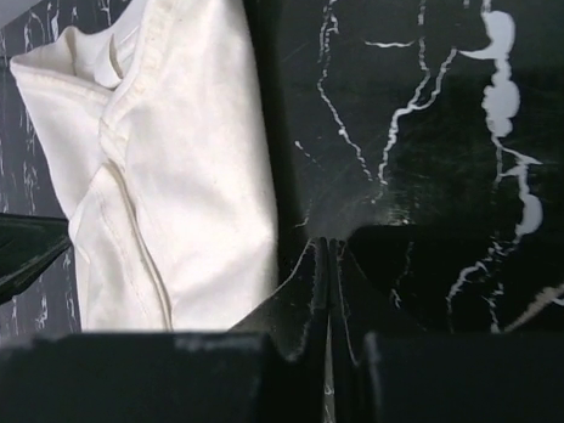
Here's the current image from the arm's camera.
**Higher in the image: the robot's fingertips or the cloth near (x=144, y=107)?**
the cloth near (x=144, y=107)

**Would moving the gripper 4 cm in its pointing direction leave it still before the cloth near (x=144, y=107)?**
yes

